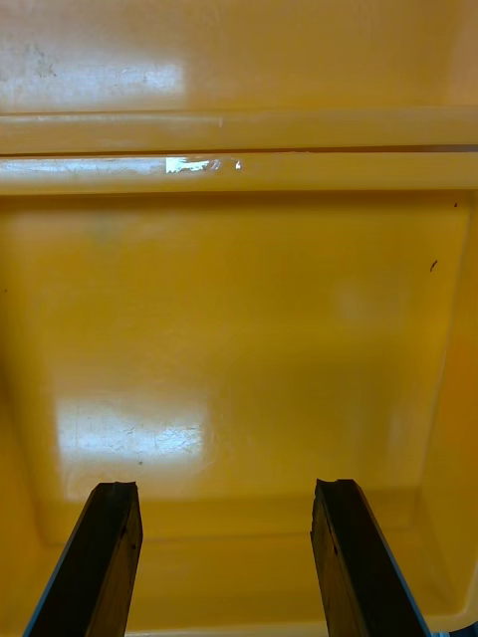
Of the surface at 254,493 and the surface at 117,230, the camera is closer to the surface at 117,230.
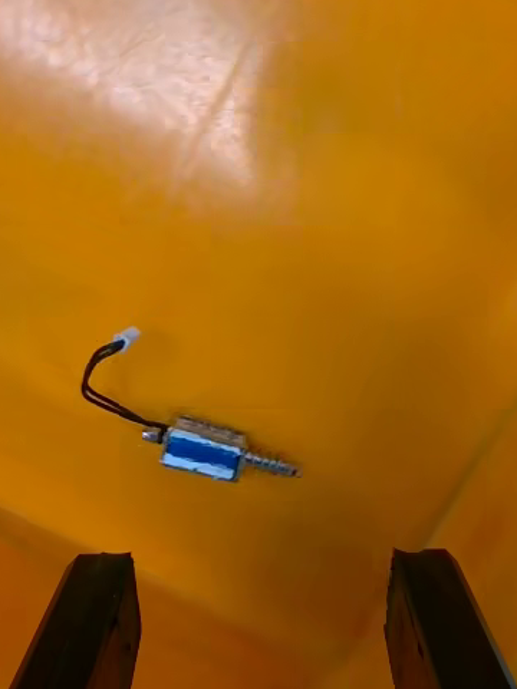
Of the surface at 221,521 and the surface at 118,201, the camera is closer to the surface at 118,201.
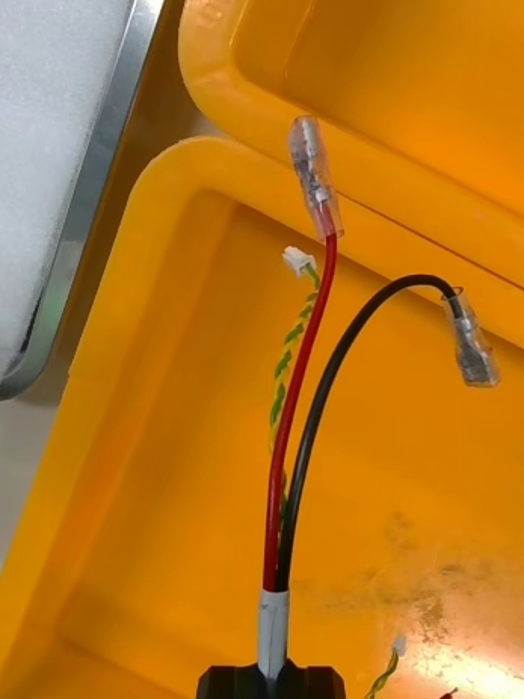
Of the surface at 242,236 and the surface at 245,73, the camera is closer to the surface at 245,73.
